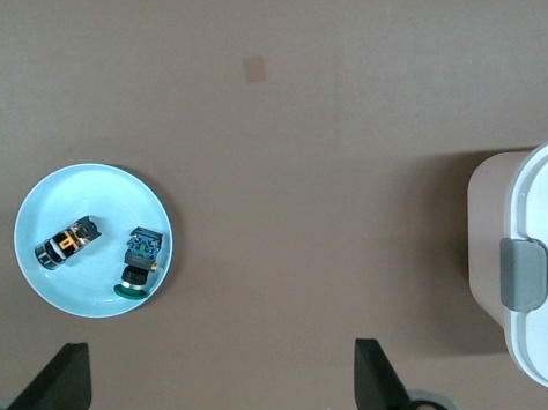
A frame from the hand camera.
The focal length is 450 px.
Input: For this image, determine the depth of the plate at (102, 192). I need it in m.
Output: 0.532 m
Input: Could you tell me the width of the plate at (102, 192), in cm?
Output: 18.4 cm
